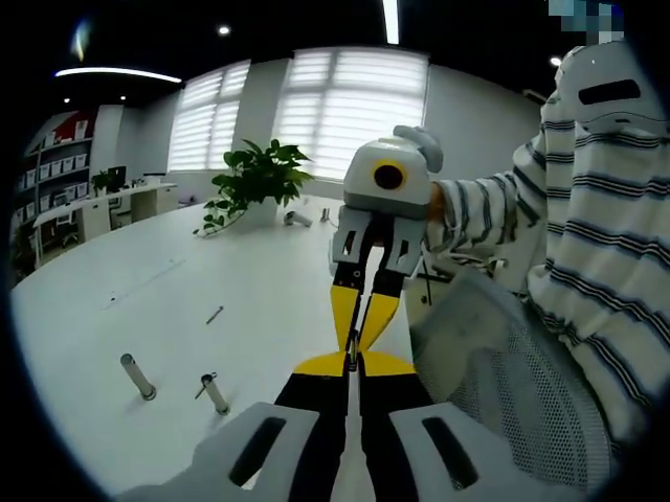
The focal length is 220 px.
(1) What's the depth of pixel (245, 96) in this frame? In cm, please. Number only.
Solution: 225.3
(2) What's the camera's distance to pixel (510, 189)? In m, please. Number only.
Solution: 0.275
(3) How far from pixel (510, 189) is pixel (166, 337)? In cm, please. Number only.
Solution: 59.2
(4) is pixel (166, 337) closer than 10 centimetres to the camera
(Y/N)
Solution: N
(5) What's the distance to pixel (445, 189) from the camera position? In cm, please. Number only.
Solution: 25.8
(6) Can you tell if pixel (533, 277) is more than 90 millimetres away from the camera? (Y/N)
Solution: Y
